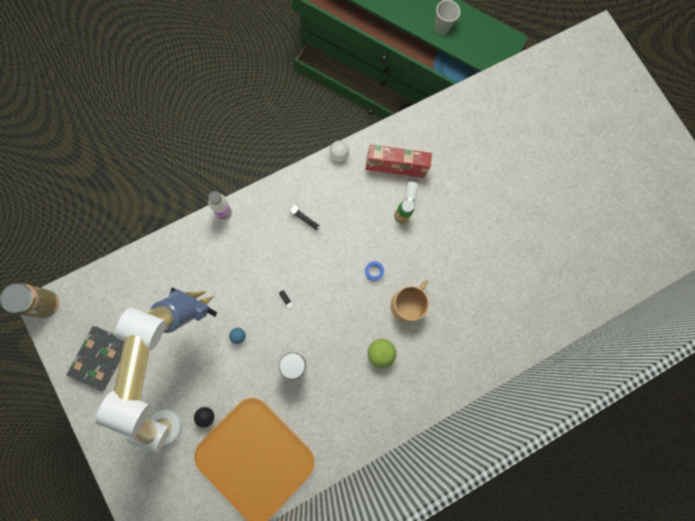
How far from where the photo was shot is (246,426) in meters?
1.367

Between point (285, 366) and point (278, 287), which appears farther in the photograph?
point (278, 287)

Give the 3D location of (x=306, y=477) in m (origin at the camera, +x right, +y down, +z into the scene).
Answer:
(-0.104, 0.548, 1.355)

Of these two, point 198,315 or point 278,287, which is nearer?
point 198,315

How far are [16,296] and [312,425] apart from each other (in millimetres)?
774

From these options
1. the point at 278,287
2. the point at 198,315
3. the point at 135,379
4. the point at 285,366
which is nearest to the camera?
the point at 135,379

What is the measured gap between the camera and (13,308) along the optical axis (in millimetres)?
1244

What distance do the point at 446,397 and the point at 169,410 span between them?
2.348ft

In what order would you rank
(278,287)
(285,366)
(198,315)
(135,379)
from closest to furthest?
(135,379)
(198,315)
(285,366)
(278,287)

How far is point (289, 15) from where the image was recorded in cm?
260.3

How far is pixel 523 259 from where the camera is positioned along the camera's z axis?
59.06 inches

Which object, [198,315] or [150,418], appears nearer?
[198,315]

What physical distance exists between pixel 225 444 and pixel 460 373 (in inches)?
25.08

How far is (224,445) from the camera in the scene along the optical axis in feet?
4.449

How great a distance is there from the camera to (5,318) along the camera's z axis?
226.0 centimetres

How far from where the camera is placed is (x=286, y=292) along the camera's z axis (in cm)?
144.0

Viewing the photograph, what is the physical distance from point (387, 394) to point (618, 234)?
0.803m

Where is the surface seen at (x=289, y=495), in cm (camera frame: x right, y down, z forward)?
(-14.4, 58.7, 133.8)

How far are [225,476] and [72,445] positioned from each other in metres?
1.193

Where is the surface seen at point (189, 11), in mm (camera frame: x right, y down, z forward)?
(-756, -1194, 2571)

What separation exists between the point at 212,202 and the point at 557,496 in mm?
1928

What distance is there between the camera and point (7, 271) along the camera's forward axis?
90.36 inches

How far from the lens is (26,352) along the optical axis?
224.0cm
